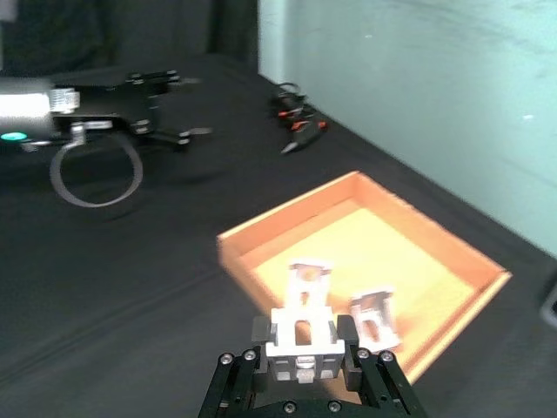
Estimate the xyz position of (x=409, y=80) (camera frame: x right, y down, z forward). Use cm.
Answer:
(29.8, -29.2, 77.0)

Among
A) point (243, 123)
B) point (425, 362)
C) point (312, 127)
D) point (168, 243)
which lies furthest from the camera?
point (243, 123)

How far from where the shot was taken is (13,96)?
304 mm

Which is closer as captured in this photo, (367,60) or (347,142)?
(347,142)

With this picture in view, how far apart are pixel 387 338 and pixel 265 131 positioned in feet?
1.24

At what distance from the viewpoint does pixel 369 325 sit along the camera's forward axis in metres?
0.31

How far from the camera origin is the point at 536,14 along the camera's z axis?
0.55 metres

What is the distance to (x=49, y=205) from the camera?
0.40m

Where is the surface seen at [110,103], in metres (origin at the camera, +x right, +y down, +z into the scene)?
(-0.170, -0.108, 0.345)

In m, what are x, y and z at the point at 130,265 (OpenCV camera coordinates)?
(-0.148, 0.056, 0.345)

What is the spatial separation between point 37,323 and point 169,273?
0.380 ft

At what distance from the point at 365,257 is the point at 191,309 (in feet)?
0.63

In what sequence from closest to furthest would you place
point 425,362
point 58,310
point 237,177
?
point 425,362 < point 58,310 < point 237,177

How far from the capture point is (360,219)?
42.3cm

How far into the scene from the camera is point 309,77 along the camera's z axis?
1039 millimetres

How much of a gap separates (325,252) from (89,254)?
24.8 cm

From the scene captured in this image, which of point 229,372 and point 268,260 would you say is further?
point 268,260

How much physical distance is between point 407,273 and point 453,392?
120mm

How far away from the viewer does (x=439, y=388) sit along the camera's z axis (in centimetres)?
28.0

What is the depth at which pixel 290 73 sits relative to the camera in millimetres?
1104

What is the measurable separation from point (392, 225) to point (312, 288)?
0.484 ft

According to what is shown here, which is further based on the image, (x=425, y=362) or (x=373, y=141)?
(x=373, y=141)

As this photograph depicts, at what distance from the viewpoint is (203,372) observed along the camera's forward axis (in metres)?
0.27
